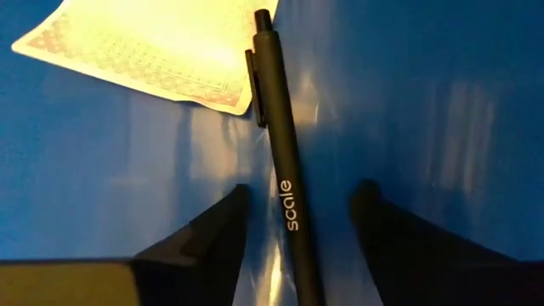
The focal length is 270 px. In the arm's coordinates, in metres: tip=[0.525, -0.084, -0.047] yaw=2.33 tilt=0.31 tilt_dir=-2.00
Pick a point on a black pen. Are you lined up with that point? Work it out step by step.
Black pen: pixel (284, 161)
Going straight down, the gripper lands at: (303, 200)
Gap right in the image ≈ -0.008 m
Gap up in the image ≈ 0.016 m
Image right, in the arm's axes = (cos(yaw), sin(yaw)) = (cos(2.33), sin(2.33)) = (-0.688, 0.725)
Image up, in the arm's axes = (-sin(yaw), cos(yaw)) = (-0.725, -0.688)
Move = gap right * image right + gap up * image up = -0.008 * (-0.688, 0.725) + 0.016 * (-0.725, -0.688) = (-0.006, -0.017) m
Goal = tip + move = (0.525, -0.084) + (-0.006, -0.017) = (0.519, -0.101) m
Distance to move = sqrt((-0.006)^2 + (-0.017)^2) = 0.018 m
Lined up (within 0.02 m)? 0.018 < 0.02, so yes
